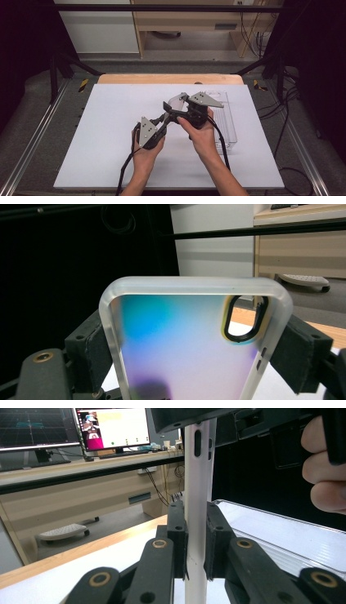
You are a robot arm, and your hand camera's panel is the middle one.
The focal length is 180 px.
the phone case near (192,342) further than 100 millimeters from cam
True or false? False
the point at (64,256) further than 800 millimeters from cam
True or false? True
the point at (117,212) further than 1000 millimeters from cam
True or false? True
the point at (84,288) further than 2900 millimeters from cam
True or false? False
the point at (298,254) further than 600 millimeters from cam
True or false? True
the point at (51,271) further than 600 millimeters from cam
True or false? True
